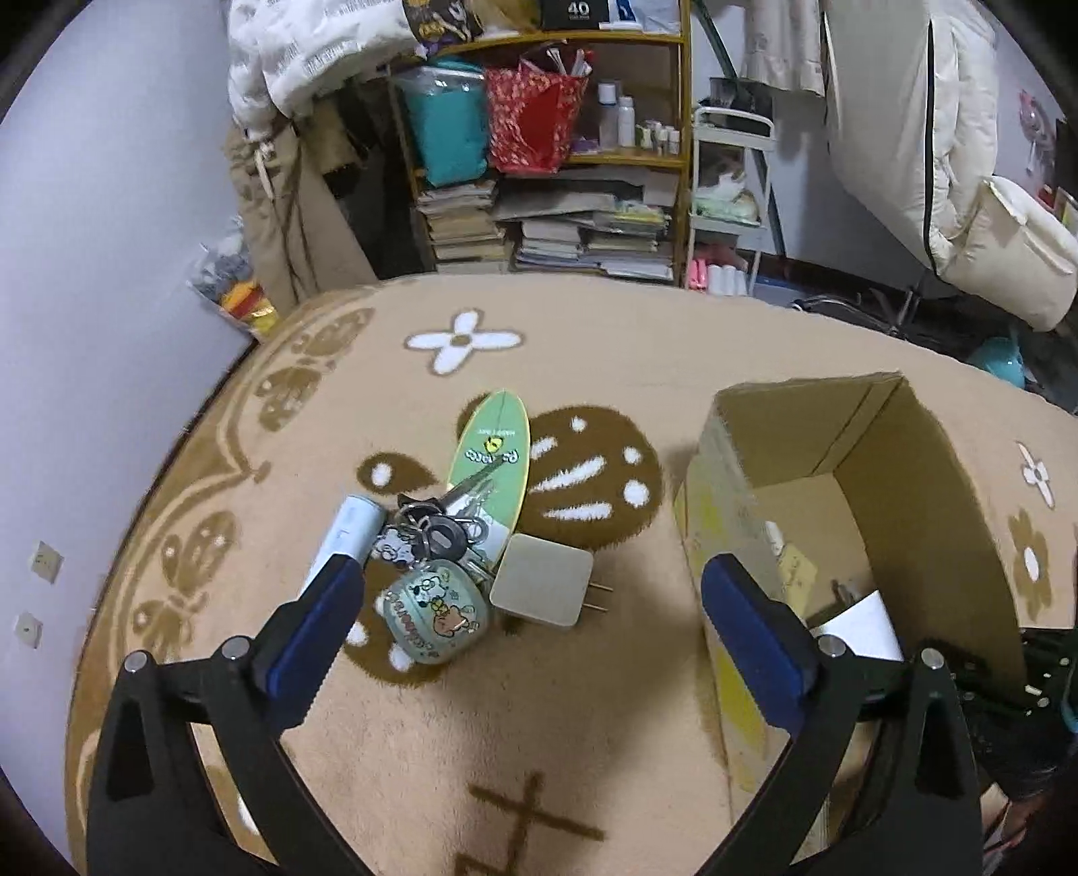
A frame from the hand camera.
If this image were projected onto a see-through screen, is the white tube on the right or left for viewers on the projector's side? left
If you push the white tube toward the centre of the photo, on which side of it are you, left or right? left
